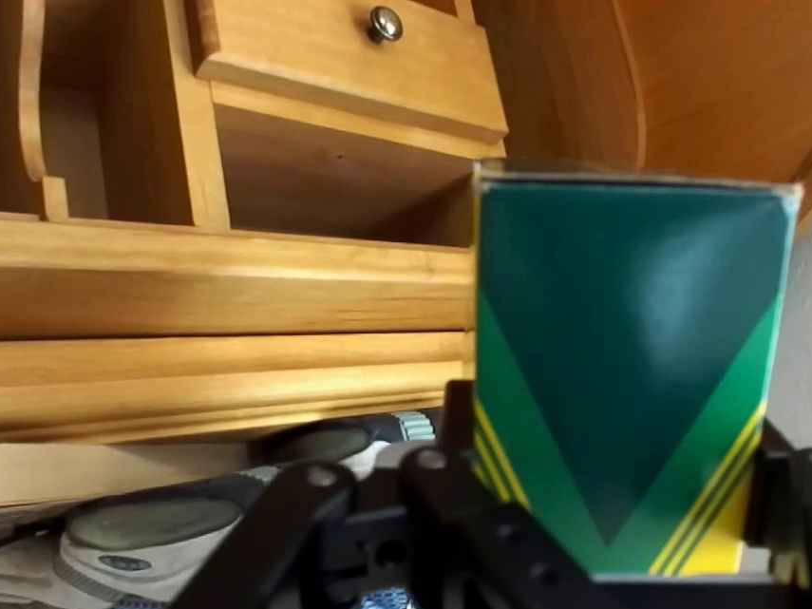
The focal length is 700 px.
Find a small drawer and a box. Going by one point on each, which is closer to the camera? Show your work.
Small drawer: pixel (289, 48), depth ≈ 37.0 cm
Box: pixel (631, 262), depth ≈ 12.0 cm
Compare the depths: 12.0 < 37.0
Closer: box
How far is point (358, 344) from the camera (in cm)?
33.0
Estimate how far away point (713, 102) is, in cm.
47.4
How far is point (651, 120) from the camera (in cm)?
51.0
